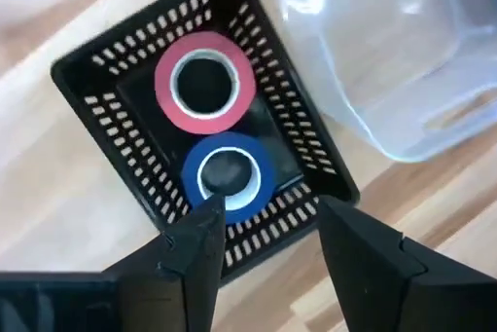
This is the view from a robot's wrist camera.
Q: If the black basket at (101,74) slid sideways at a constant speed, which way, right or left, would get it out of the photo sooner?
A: left
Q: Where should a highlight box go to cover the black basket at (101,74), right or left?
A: left
